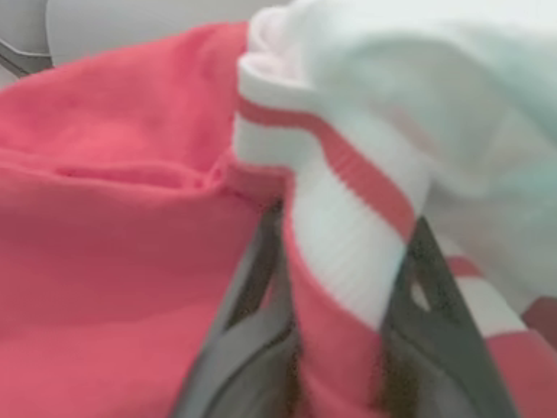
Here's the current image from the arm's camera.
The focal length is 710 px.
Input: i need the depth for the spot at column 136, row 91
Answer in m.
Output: Maybe 0.126 m.
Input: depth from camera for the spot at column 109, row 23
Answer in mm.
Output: 1442 mm or so.
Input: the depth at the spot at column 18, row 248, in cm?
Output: The spot at column 18, row 248 sits about 11.8 cm away.
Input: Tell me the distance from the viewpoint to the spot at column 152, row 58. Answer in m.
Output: 0.127 m or so.
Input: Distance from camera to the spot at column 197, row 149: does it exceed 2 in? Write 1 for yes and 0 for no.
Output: 1
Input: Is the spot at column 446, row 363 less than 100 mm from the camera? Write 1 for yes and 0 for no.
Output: 1
